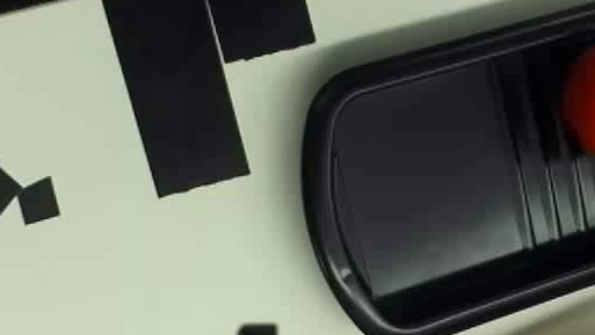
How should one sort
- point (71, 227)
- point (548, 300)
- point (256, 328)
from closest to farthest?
point (256, 328) → point (71, 227) → point (548, 300)

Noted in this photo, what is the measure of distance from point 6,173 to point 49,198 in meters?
0.024

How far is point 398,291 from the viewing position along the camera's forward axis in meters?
0.482

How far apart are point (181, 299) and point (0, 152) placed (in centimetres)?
11.9

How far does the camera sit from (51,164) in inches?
17.37

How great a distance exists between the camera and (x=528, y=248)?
0.498m

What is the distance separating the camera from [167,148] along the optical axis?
1.483 feet

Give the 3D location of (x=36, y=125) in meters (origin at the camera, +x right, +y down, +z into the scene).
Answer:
(-0.131, -0.020, 0.438)

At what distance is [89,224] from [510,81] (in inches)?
9.65

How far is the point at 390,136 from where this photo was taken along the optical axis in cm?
47.0

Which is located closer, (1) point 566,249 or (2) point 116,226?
(2) point 116,226

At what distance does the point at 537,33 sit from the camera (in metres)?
0.460

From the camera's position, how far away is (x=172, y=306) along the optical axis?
46.3cm

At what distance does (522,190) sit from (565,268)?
5.2cm

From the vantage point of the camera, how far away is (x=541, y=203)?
49.7 cm

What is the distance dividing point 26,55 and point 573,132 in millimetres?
289

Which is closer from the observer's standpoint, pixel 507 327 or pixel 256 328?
pixel 256 328

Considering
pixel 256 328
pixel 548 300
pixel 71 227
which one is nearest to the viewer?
pixel 256 328

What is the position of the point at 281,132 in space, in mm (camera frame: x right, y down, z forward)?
(-9, -18, 464)

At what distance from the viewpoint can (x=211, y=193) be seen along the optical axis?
0.460 meters

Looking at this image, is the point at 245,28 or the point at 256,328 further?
the point at 245,28

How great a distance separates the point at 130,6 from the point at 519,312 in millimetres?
284

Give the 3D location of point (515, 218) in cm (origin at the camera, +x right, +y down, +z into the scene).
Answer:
(12.8, 3.0, 49.4)
